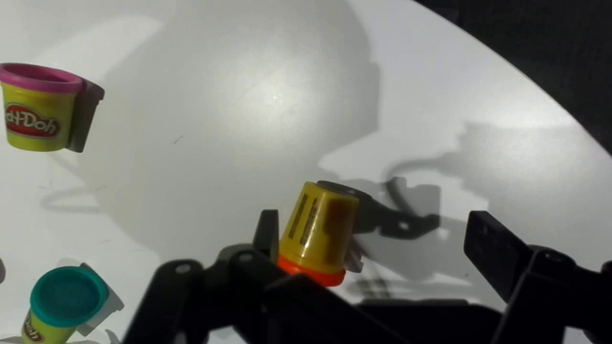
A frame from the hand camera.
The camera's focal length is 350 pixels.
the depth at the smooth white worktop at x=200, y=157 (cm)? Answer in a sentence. The range from the camera to the smooth white worktop at x=200, y=157 is 26.8cm.
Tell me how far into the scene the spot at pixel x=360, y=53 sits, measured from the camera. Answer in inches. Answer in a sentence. The camera is separated from the spot at pixel x=360, y=53 by 9.1in.
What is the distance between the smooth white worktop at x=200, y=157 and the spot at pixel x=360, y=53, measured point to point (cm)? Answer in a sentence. The smooth white worktop at x=200, y=157 and the spot at pixel x=360, y=53 sit about 14.0cm from each other.
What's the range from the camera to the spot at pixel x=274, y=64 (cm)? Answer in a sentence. From the lens, the spot at pixel x=274, y=64 is about 24.5cm away.
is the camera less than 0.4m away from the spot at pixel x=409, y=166 yes
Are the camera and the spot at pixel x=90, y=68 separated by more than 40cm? no
